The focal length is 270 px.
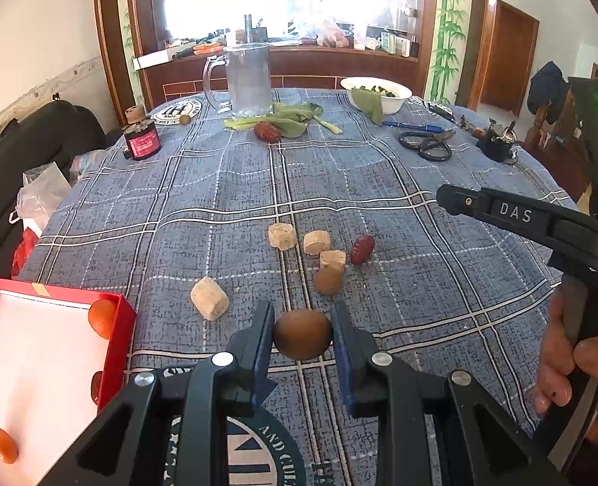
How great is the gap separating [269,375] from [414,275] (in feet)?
0.487

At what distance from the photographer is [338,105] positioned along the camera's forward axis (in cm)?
50.7

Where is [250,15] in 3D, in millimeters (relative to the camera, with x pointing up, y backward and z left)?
(926, -778, 203)

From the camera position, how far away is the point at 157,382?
0.213ft

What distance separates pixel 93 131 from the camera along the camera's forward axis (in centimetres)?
90.5

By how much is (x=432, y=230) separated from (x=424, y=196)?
0.047 m

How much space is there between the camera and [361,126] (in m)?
0.429

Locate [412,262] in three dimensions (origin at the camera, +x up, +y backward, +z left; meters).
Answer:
(-0.018, -0.231, -0.105)

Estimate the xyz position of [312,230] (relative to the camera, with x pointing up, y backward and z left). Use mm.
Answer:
(12, -257, -13)

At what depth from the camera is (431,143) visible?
1.317 ft

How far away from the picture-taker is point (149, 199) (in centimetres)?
29.7

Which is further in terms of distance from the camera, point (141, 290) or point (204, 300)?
point (141, 290)

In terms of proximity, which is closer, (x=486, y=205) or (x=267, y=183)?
(x=486, y=205)

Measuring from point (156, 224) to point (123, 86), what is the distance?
54.14 inches

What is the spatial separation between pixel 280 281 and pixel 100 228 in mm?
240

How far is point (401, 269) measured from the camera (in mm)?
227

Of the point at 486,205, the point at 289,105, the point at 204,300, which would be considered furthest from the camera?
the point at 289,105

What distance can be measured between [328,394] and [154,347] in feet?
0.432

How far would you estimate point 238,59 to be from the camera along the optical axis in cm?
35.4

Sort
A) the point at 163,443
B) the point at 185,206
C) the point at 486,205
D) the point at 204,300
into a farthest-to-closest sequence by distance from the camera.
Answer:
the point at 185,206 > the point at 204,300 > the point at 486,205 > the point at 163,443

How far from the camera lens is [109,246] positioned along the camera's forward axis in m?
0.245

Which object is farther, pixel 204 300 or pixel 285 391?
pixel 204 300

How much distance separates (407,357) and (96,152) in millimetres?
1091
